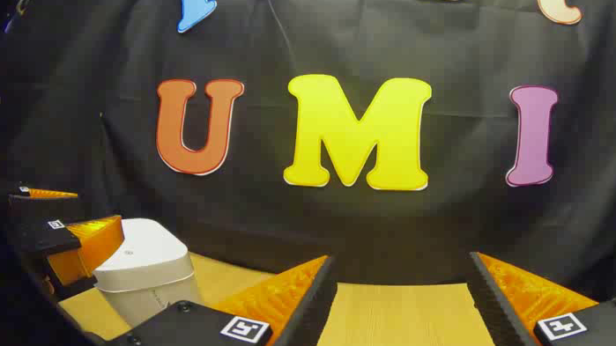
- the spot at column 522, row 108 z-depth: 541 millimeters
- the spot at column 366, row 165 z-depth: 652 millimeters
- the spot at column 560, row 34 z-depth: 474 millimeters
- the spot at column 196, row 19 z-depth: 741 millimeters
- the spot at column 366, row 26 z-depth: 647 millimeters
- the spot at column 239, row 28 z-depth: 715 millimeters
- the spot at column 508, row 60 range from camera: 547 millimeters
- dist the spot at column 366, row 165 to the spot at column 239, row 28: 577 millimeters
